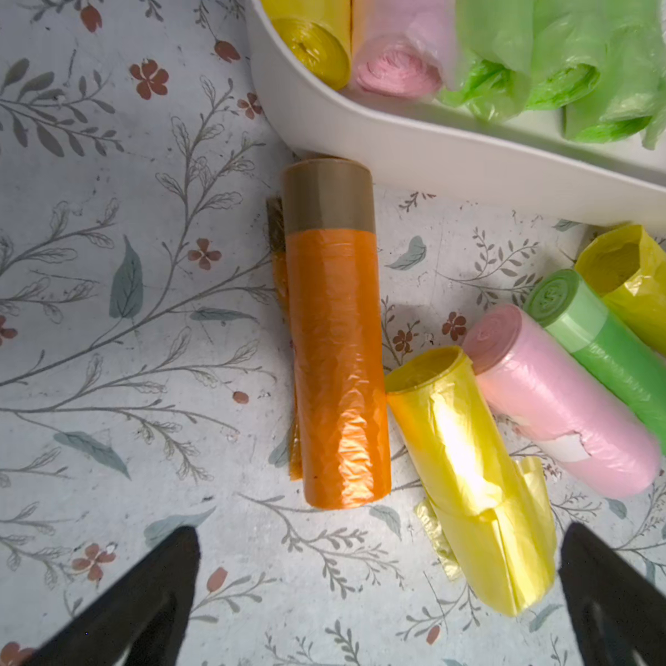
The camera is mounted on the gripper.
gripper needs to avoid the orange roll at (x=337, y=357) — move left or right?
right
Does the pink roll at (x=560, y=403) appear to the left of the jaws?
no
In the image, to move the orange roll at (x=337, y=357) to the yellow roll at (x=468, y=462), is the direction down or up?
down
I need the orange roll at (x=337, y=357) at the yellow roll at (x=468, y=462). Do I move it left or right in the picture?
right
